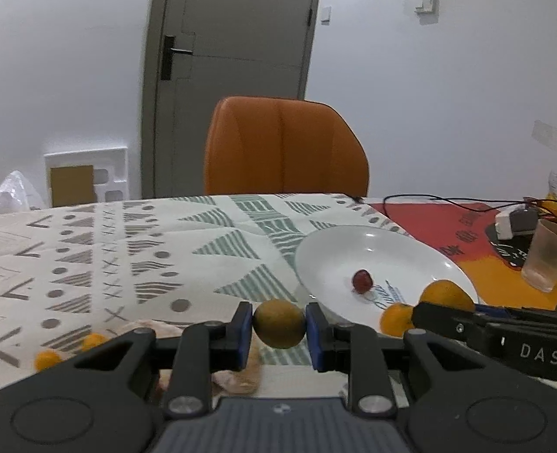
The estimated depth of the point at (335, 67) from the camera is 57.5 in.
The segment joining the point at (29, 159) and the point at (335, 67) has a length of 64.6 in.
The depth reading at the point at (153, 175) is 63.7 in.
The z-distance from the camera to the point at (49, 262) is 12.1 in.
